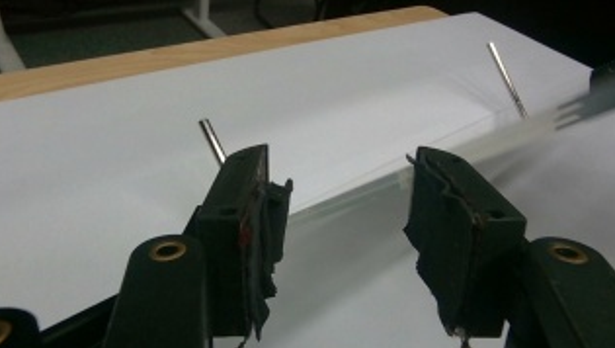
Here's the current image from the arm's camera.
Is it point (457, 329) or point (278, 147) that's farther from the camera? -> point (278, 147)
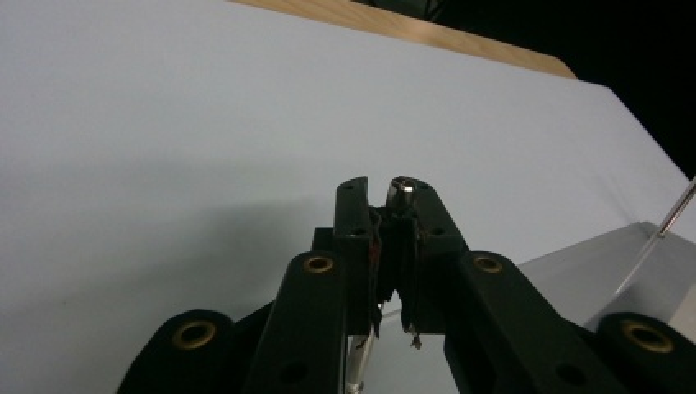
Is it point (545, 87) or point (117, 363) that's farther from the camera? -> point (545, 87)
